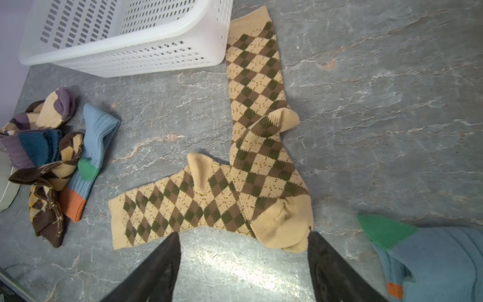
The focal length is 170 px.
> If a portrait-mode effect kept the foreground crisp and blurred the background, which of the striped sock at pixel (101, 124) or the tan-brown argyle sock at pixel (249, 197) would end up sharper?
the tan-brown argyle sock
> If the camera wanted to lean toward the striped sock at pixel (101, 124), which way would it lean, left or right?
left
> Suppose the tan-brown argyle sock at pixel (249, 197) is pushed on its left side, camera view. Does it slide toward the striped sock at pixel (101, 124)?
no
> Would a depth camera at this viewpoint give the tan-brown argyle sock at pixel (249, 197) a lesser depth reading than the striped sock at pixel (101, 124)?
yes
